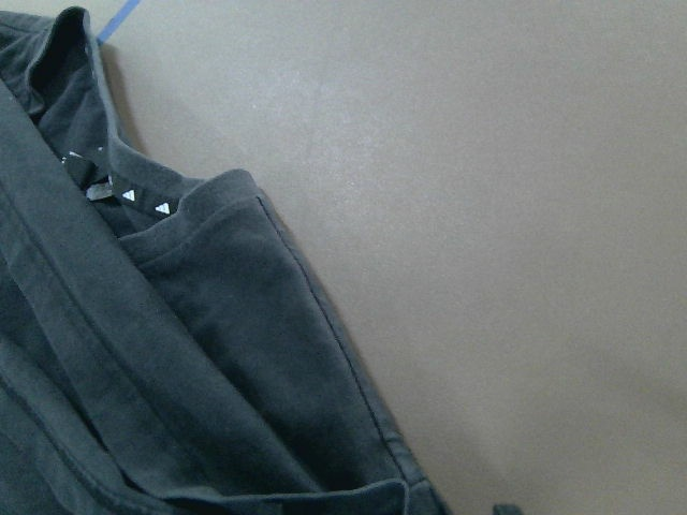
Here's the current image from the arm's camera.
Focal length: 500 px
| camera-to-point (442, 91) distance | 21.0 centimeters |
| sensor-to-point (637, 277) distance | 16.1 centimeters |
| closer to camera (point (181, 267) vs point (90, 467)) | point (90, 467) |
